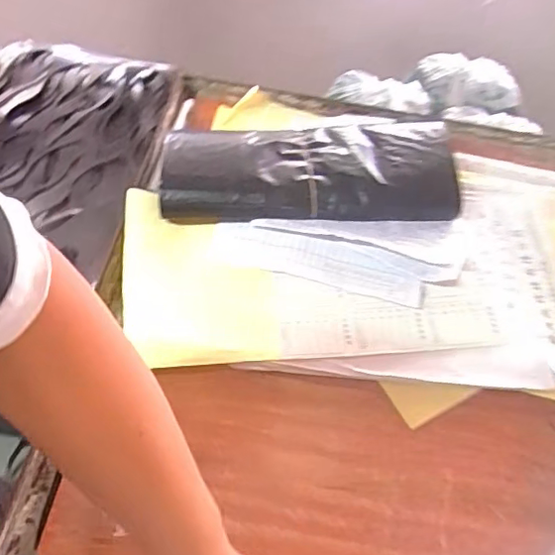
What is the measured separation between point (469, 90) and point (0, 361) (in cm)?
143.3

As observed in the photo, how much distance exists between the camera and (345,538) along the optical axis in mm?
458

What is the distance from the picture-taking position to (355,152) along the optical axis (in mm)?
608

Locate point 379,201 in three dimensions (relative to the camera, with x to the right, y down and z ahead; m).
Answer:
(0.100, -0.075, 0.574)

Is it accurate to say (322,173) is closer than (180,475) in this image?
No

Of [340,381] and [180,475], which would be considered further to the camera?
[340,381]

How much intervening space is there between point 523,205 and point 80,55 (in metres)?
1.31

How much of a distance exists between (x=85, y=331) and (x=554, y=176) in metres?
0.56

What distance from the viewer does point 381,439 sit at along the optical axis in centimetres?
49.9

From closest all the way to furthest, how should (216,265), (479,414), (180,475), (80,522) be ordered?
(180,475)
(80,522)
(479,414)
(216,265)

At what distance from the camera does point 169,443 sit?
32.7cm

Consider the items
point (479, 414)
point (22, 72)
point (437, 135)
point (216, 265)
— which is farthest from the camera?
point (22, 72)

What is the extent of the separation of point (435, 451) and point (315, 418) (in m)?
0.10

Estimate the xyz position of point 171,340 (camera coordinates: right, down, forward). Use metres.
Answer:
(-0.095, 0.057, 0.526)

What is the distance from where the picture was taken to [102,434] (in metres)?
0.31

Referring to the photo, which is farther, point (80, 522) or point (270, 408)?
point (270, 408)

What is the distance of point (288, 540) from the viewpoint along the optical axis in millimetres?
455

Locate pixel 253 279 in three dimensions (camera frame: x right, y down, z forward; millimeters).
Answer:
(-23, 2, 558)

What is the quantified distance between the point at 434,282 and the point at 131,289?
28.7 cm

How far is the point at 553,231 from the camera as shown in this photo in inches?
23.58

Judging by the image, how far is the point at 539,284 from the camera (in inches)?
22.45

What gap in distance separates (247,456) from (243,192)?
248mm

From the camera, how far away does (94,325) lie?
30.3 centimetres
